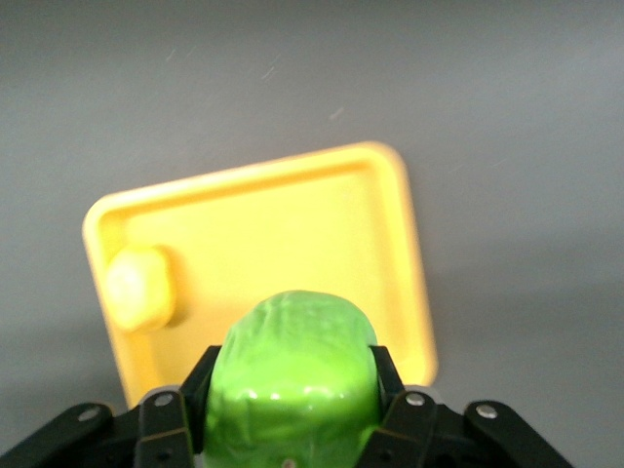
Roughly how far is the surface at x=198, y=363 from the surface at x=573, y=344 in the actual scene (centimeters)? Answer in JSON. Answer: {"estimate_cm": 41.8}
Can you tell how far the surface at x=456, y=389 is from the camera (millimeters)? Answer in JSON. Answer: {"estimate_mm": 415}
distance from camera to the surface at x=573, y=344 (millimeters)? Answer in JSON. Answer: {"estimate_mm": 400}
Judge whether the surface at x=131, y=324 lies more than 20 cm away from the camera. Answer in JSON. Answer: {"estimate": true}
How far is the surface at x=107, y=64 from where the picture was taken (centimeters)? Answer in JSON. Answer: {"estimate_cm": 39.0}
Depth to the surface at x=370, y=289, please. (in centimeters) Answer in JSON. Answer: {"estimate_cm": 40.0}
